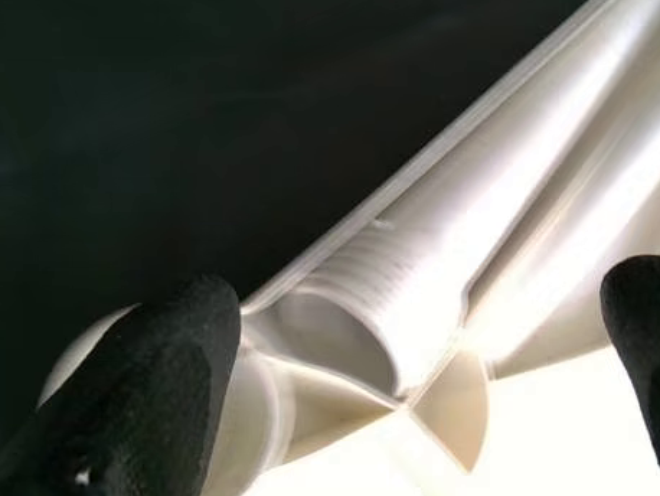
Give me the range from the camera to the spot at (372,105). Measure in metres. I'd estimate 0.239 m.
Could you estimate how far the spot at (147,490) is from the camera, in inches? Estimated at 2.7 in.
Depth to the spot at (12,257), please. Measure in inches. Somewhere near 7.0 in.
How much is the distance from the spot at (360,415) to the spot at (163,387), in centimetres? Straight line: 8.5 cm.
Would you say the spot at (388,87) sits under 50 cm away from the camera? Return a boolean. True
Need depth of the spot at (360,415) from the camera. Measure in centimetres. Depth: 14.8 cm.
